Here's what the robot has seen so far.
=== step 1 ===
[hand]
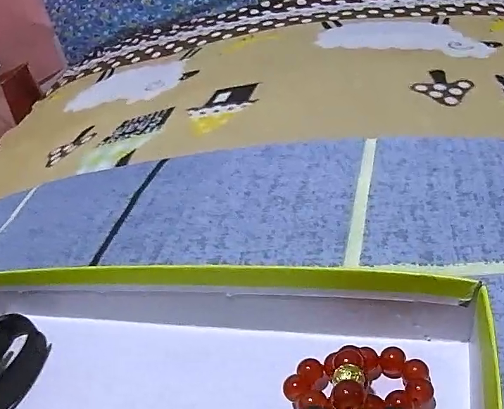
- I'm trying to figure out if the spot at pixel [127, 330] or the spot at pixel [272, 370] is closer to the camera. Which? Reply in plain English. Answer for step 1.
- Out of the spot at pixel [127, 330] and the spot at pixel [272, 370], closest to the camera is the spot at pixel [272, 370].
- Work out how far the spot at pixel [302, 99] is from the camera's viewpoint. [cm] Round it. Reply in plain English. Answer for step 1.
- The estimated depth of the spot at pixel [302, 99] from the camera is 56 cm.
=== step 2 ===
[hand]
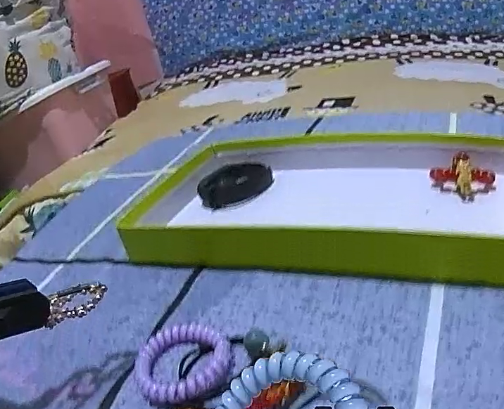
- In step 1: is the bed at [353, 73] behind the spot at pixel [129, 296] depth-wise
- yes
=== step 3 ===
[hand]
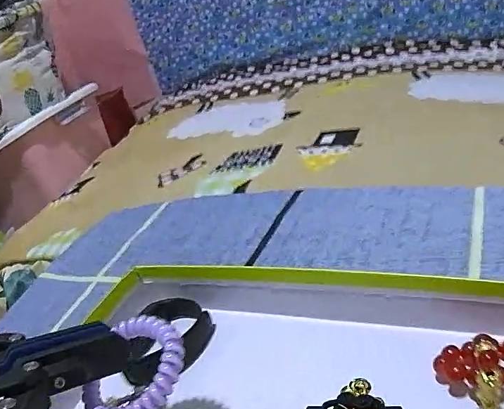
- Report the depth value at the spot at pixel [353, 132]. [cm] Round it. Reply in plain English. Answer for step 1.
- Looking through the camera, the spot at pixel [353, 132] is about 45 cm away.
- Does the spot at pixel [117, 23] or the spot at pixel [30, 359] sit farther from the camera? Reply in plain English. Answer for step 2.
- Between the spot at pixel [117, 23] and the spot at pixel [30, 359], the object deeper in the scene is the spot at pixel [117, 23].
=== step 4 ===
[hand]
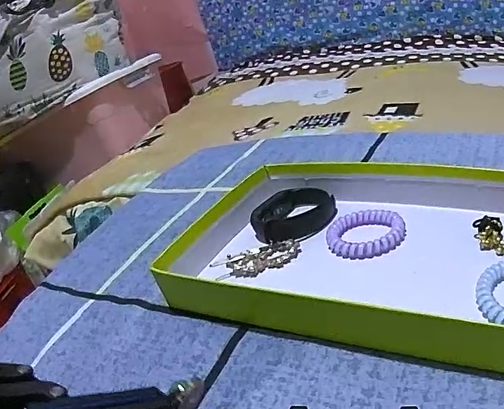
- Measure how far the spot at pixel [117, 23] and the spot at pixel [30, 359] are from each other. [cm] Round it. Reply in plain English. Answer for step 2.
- A straight line from the spot at pixel [117, 23] to the spot at pixel [30, 359] would be 164 cm long.
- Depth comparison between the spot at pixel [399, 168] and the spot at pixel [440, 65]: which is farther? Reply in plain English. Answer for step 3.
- Of the spot at pixel [399, 168] and the spot at pixel [440, 65], the one with the larger depth is the spot at pixel [440, 65].
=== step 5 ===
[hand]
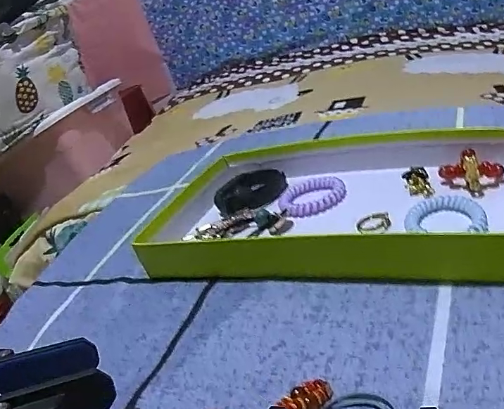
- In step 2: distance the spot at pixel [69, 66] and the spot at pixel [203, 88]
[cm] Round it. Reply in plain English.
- The distance from the spot at pixel [69, 66] to the spot at pixel [203, 88] is 43 cm.
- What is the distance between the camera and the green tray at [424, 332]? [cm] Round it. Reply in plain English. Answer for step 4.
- From the lens, the green tray at [424, 332] is about 17 cm away.
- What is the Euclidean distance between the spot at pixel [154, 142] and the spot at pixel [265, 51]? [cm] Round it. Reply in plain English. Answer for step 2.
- The spot at pixel [154, 142] and the spot at pixel [265, 51] are 103 cm apart.
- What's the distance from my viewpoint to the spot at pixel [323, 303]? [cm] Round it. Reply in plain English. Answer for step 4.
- The depth of the spot at pixel [323, 303] is 20 cm.
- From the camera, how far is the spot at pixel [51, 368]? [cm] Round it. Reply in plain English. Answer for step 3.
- The depth of the spot at pixel [51, 368] is 15 cm.
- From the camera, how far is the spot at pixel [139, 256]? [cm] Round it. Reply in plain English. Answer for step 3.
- The range from the camera to the spot at pixel [139, 256] is 39 cm.
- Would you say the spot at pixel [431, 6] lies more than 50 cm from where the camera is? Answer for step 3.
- yes
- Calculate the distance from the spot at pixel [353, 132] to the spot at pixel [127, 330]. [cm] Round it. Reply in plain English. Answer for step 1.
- The spot at pixel [353, 132] and the spot at pixel [127, 330] sit about 33 cm from each other.
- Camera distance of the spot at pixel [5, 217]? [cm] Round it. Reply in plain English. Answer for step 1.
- The estimated depth of the spot at pixel [5, 217] from the camera is 37 cm.
